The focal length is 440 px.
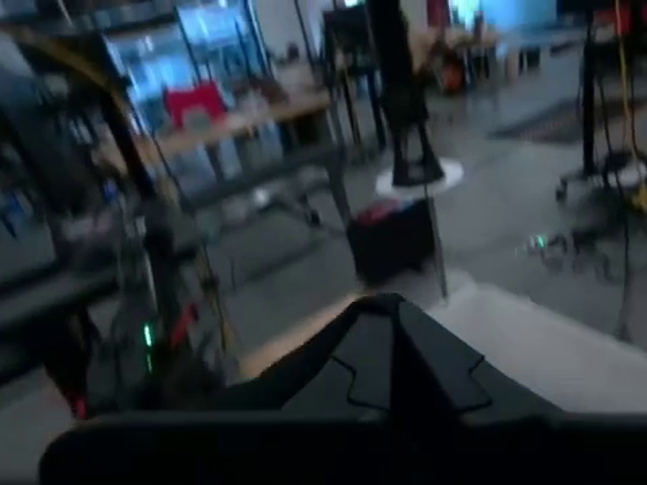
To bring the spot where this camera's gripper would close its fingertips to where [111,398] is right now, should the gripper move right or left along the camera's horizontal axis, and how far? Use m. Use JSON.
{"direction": "left", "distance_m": 0.235}

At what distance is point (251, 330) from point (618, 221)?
6.885 feet

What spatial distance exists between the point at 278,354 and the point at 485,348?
0.443m

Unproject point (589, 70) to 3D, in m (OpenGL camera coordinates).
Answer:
(1.477, 0.955, -2.322)

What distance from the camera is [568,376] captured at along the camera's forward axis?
48.0 cm

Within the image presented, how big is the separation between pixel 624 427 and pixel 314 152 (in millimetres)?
2642

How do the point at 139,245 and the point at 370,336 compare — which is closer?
the point at 370,336

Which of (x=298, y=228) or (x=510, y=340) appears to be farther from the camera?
(x=298, y=228)

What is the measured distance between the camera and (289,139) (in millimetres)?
2788

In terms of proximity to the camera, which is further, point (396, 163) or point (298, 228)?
point (298, 228)

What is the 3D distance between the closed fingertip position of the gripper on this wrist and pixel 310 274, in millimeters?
2592

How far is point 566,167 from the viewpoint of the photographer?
3.104 meters

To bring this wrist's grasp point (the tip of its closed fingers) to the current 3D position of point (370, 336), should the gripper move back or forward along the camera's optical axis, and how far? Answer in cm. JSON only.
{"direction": "back", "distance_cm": 2.4}

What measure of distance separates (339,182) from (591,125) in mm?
1576

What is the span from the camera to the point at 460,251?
252.9 centimetres

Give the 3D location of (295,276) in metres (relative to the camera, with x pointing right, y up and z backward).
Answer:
(-0.167, -0.213, -2.724)

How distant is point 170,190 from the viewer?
51.14 inches

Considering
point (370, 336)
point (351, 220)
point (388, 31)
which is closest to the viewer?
point (370, 336)

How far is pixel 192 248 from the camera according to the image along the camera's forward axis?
3.374 ft

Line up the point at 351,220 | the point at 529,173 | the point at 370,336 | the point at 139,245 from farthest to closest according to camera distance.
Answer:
the point at 529,173, the point at 351,220, the point at 139,245, the point at 370,336

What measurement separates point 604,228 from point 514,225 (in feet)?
1.610

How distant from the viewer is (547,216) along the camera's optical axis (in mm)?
2609

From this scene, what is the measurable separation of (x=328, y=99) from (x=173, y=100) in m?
0.823

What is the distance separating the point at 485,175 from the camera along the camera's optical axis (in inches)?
132.55

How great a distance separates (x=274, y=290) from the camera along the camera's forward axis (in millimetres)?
2641

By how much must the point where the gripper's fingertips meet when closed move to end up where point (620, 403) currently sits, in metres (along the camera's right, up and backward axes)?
(0.291, -0.149, -0.323)

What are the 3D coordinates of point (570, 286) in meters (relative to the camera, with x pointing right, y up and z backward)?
(1.186, -0.211, -2.016)
